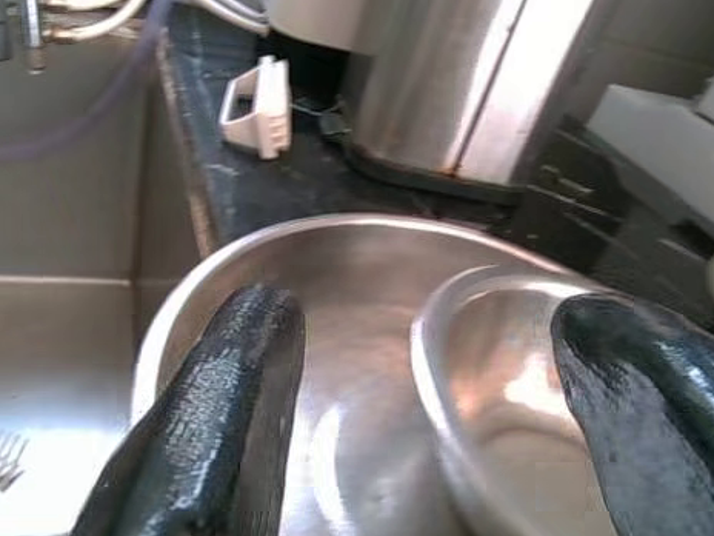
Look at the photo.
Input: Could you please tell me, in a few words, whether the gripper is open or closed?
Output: It is open.
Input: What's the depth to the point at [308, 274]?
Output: 0.208 meters
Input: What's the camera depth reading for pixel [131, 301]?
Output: 0.518 meters
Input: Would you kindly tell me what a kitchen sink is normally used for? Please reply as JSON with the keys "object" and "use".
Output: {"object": "kitchen sink", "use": "washing dishes, food and hands"}
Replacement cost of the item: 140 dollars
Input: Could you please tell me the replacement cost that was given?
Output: The replacement cost is 140 dollars.
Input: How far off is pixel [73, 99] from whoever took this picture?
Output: 0.430 meters
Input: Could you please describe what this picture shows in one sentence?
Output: Two dark gripper fingers reach over shiny metal bowls on a dark counter beside a stainless steel sink.
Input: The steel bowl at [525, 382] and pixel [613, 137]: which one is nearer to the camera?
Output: the steel bowl at [525, 382]
